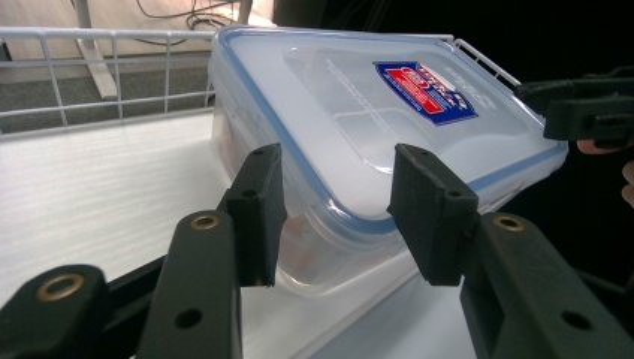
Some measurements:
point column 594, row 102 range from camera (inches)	7.1
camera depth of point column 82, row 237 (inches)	12.6
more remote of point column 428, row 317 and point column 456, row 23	point column 456, row 23
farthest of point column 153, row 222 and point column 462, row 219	point column 153, row 222
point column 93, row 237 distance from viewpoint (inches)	12.7
